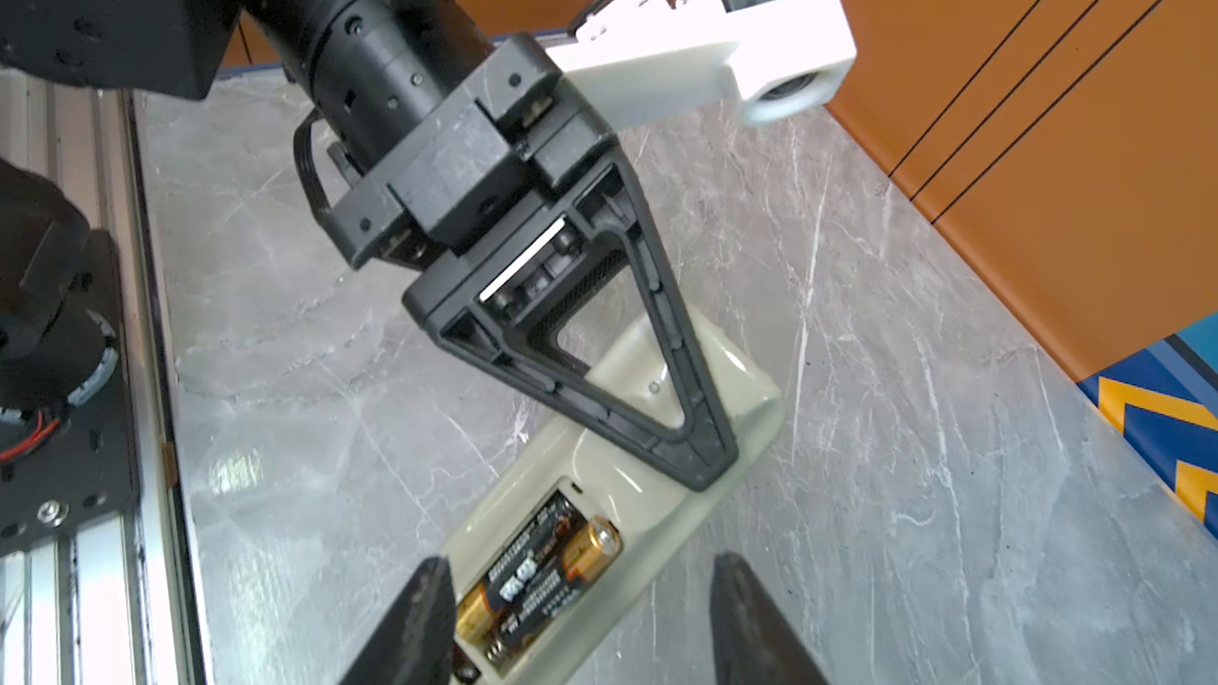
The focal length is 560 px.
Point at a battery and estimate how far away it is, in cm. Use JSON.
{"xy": [588, 555], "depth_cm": 14.8}
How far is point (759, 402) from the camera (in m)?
0.149
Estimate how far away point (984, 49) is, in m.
0.571
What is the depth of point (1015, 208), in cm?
58.0
